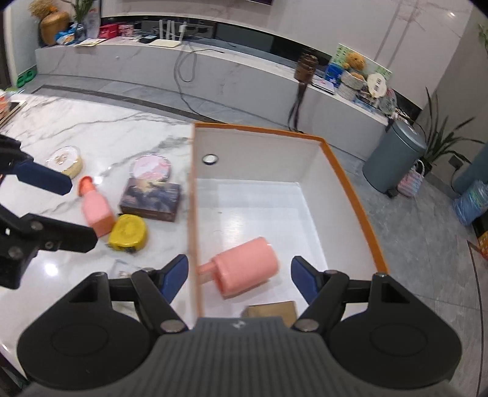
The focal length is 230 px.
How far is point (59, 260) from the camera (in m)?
0.250
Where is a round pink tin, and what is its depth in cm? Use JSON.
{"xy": [151, 166], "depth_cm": 37.4}
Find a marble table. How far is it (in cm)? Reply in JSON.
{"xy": [91, 128], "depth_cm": 42.4}
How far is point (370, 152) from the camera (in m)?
1.272
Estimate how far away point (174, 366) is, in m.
0.041
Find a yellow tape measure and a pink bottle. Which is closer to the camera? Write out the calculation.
Yellow tape measure: at (128, 230), depth ~ 28.8 cm
Pink bottle: at (244, 271), depth ~ 25.7 cm
Depths: 25.7 < 28.8
Closer: pink bottle
